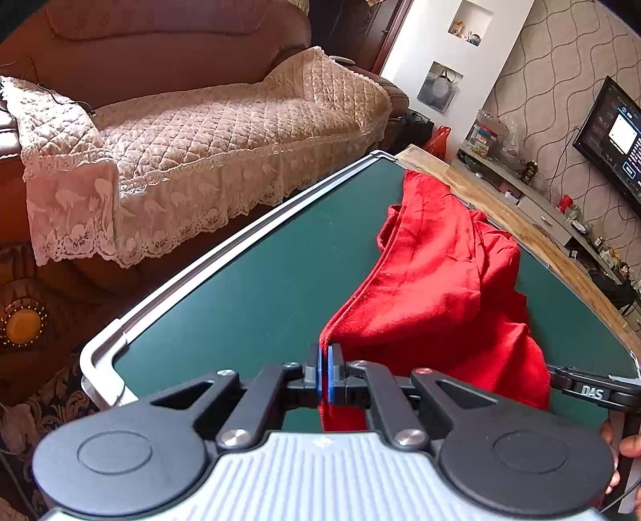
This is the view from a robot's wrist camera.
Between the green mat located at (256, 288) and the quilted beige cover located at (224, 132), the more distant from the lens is the quilted beige cover.
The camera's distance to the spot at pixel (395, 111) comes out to 127.1cm.
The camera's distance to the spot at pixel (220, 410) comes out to 7.5cm.
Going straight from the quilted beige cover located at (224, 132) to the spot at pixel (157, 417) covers 72.2cm.
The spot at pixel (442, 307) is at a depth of 18.7cm.
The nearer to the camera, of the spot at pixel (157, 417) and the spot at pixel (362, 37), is the spot at pixel (157, 417).
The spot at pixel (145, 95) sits 73.6cm from the camera.
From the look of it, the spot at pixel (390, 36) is 174.9cm from the camera.
